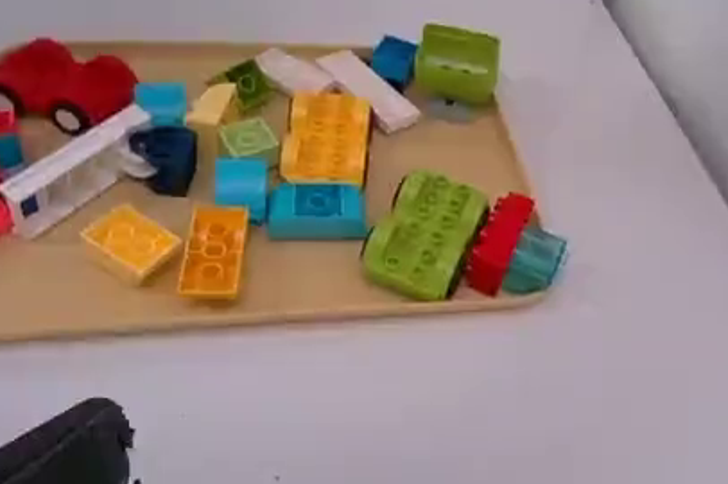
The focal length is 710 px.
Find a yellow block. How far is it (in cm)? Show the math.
Location: (126, 241)
Edge pixels: (110, 270), (145, 217)
Span in pixels = sqrt((145 - 110)**2 + (270 - 217)**2) = 64 px
Physical span ~ 3.5 cm
Depth = focal length * physical span / span in pixels = 710 * 3.5 / 64 = 38.8 cm
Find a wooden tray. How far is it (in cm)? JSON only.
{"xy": [11, 289], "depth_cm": 39.2}
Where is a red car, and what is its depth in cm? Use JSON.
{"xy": [34, 79], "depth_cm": 47.6}
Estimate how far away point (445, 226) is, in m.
0.452
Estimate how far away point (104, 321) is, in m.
0.382
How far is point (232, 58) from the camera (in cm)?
57.7
